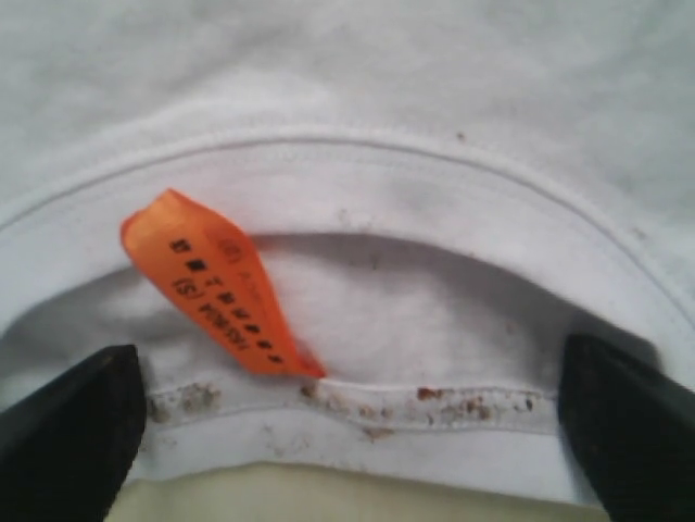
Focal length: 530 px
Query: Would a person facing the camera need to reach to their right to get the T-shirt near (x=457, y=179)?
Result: no
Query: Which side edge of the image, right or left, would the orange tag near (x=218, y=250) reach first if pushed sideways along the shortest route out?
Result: left
